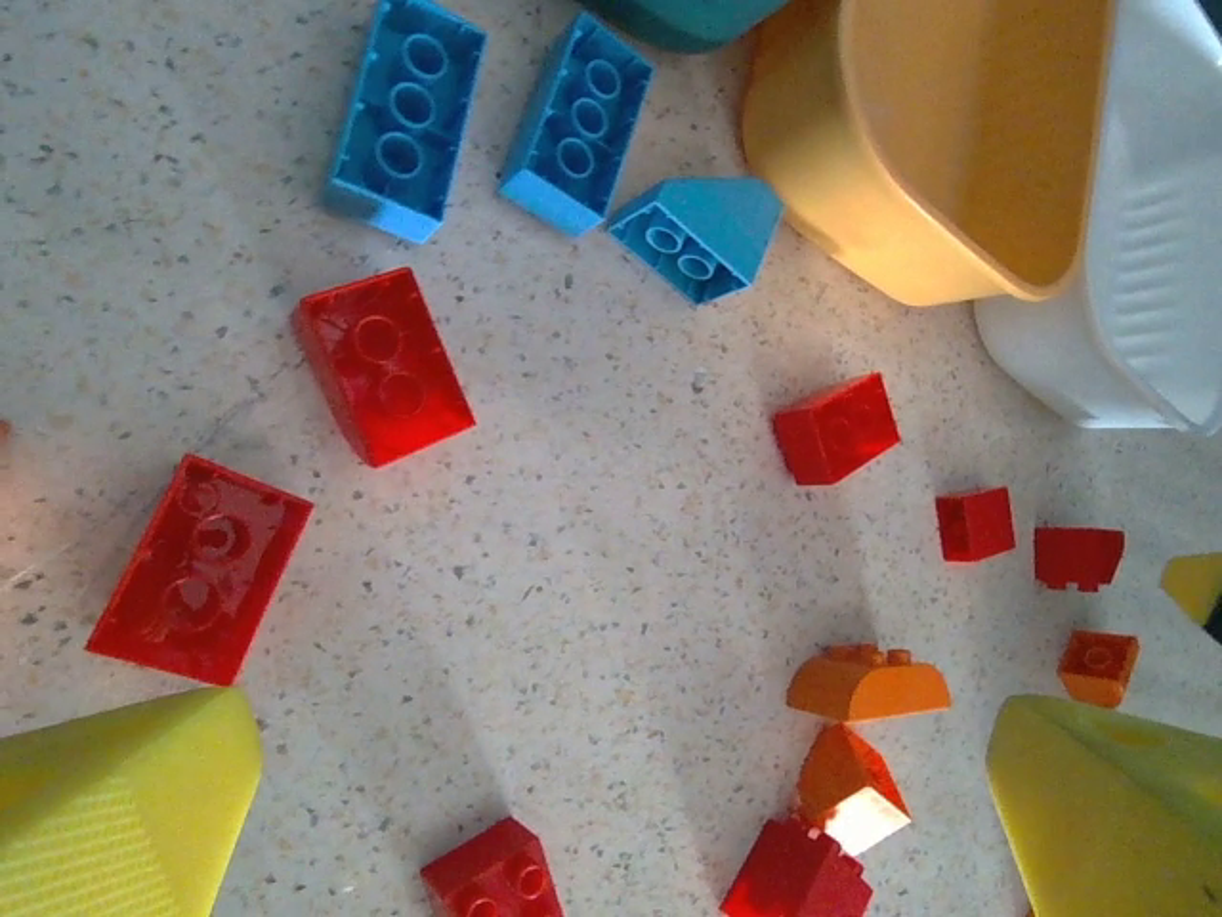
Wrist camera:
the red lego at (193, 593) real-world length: 4.7 cm
